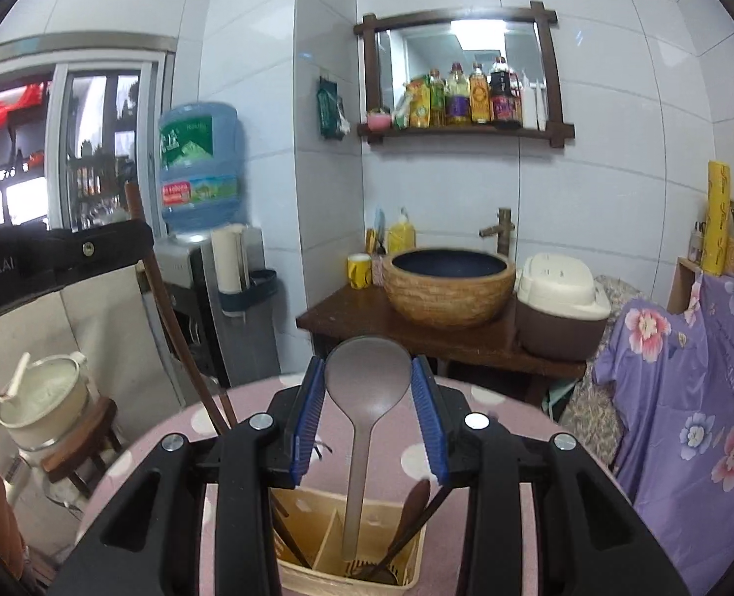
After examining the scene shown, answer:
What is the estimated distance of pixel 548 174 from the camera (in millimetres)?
830

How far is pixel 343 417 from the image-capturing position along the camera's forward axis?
0.492 m

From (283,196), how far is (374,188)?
0.423 meters

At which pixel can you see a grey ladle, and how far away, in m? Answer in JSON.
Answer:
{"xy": [367, 383], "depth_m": 0.123}

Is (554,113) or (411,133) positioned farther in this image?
(411,133)

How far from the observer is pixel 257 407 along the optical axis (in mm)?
509

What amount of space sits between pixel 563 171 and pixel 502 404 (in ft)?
2.664

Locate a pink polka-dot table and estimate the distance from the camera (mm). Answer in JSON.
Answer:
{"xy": [493, 398], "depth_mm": 505}

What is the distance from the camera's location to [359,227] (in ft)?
3.814

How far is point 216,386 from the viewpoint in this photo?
2.768 feet

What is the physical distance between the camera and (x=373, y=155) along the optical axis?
3.557ft

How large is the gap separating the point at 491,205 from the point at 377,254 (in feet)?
1.476

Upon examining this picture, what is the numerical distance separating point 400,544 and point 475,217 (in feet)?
3.355

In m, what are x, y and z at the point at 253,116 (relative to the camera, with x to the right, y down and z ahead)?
(-0.361, -0.570, 0.781)

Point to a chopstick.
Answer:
(291,536)

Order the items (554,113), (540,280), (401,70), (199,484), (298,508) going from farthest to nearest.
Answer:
(401,70) → (554,113) → (540,280) → (298,508) → (199,484)

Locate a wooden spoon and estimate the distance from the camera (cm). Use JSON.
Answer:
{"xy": [409, 511], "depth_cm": 17.1}

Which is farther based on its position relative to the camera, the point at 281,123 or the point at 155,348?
the point at 155,348

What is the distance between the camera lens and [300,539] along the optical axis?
229 mm

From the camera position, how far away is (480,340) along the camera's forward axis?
703mm

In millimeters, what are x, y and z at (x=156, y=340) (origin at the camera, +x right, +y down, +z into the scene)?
(-776, 164, 912)
